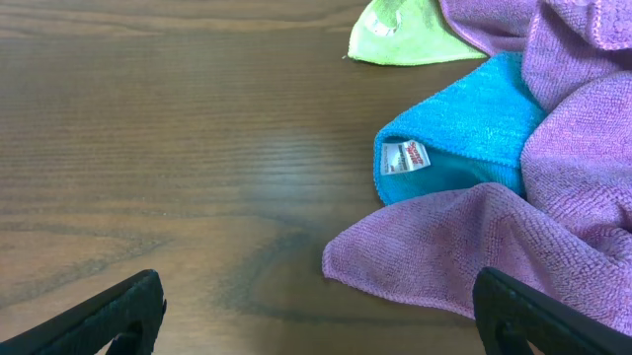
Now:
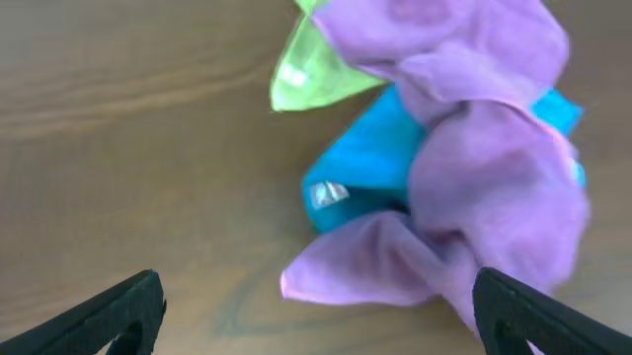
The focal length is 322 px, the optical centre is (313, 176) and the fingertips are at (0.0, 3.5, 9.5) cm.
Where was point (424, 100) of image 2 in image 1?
[562, 55]
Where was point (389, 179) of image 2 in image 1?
[494, 151]
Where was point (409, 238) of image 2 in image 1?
[537, 215]
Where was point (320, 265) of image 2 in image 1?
[385, 240]
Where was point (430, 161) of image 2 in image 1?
[570, 125]
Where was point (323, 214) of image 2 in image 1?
[391, 182]
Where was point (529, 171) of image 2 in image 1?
out of view
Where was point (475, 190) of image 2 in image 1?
out of view
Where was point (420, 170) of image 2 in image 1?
[553, 135]
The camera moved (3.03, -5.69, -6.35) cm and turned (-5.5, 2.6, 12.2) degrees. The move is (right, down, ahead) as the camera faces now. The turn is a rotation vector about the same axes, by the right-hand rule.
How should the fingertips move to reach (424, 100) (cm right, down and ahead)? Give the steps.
In image 1: (562, 55)
Lens distortion: small
With the camera's turn undone = (562, 55) rotated by (5.5, -2.6, -12.2) degrees = (516, -27)
Shift in y = -27 - 100 = -127 px
Pixels from centre = -27 - 176 = -203 px
Depth = (focal length × move down - pixels from centre × move ahead) / shift = (322 × (-5.69) - (-203) × (-6.35)) / (-127) = (-1832.18 - 1289.05) / (-127) = -3121.23 / (-127) = 24.6 cm
Right of the camera = (x - centre x) × depth / focal length = (424 - 313) × 24.6 / 322 = 8.5 cm
Down from the camera = (y - centre y) × depth / focal length = (100 - 176) × 24.6 / 322 = -5.8 cm
Offset = (right, down, depth) - fingertips = (8.5, -5.8, 24.6) - (0.0, 3.5, 9.5) = (8.5, -9.3, 15.1) cm
Between the fingers? no
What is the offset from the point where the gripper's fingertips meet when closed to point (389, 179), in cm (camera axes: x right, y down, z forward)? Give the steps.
In image 1: (494, 151)
Lens distortion: small
With the camera's turn undone = (494, 151) rotated by (5.5, -2.6, -12.2) degrees = (466, 85)
Shift in y = 85 - 179 = -94 px
Pixels from centre = 85 - 176 = -91 px
Depth = (focal length × move down - pixels from centre × move ahead) / shift = (322 × (-5.69) - (-91) × (-6.35)) / (-94) = (-1832.18 - 577.85) / (-94) = -2410.03 / (-94) = 25.6 cm
Right of the camera = (x - centre x) × depth / focal length = (389 - 313) × 25.6 / 322 = 6.0 cm
Down from the camera = (y - centre y) × depth / focal length = (179 - 176) × 25.6 / 322 = 0.2 cm
Offset = (right, down, depth) - fingertips = (6.0, 0.2, 25.6) - (0.0, 3.5, 9.5) = (6.0, -3.3, 16.1) cm
Between the fingers? no
